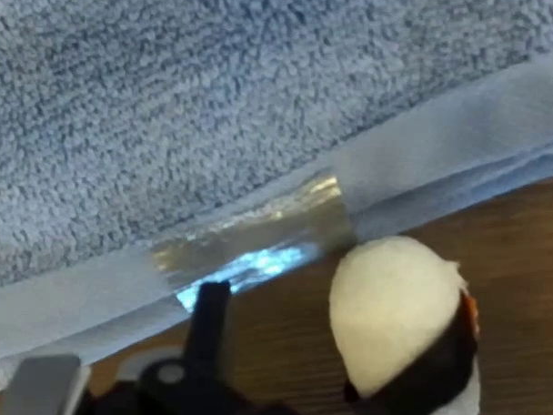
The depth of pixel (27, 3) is sixteen centimetres.
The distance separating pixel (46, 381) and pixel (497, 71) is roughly eleven centimetres.
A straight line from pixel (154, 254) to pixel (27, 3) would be seven centimetres long.
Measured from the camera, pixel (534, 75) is fifteen centimetres away.
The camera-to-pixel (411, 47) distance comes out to sixteen centimetres.
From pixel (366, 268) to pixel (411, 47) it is six centimetres.
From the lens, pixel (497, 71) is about fifteen centimetres away.
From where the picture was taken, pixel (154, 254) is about eighteen centimetres away.
